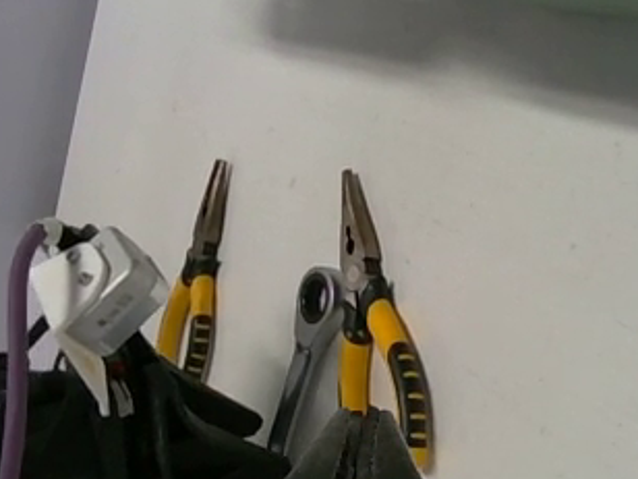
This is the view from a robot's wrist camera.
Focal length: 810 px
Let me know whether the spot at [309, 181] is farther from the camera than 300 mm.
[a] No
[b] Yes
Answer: b
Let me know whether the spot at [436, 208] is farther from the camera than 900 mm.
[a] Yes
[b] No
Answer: b
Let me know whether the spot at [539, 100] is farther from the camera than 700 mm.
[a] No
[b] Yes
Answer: a
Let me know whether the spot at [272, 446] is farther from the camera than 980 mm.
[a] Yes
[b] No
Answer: b
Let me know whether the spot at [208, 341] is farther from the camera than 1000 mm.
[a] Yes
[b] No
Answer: b
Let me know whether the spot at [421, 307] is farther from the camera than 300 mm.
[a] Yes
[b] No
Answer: a
